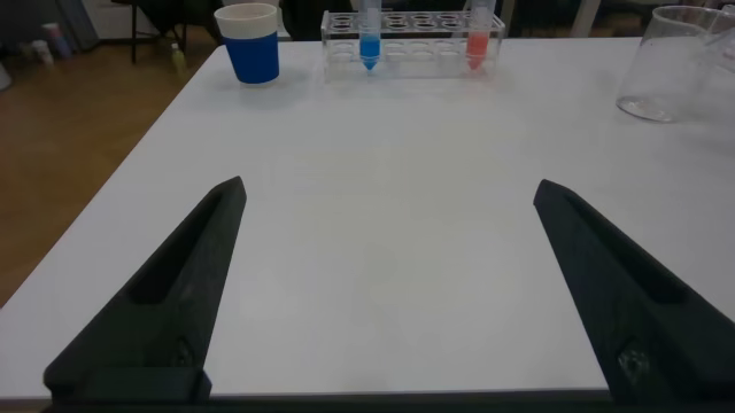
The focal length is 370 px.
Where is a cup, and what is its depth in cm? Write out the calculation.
Location: (246, 21)
Edges: (225, 44), (276, 43)
Size in the image = sqrt((276 - 225)^2 + (44 - 43)^2) = 51 px
True size: about 6.4 cm
Distance = focal length * true size / size in the image = 370 * 6.4 / 51 = 46.4 cm
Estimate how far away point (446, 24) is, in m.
0.504
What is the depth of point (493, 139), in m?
0.405
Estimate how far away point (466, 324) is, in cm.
24.3
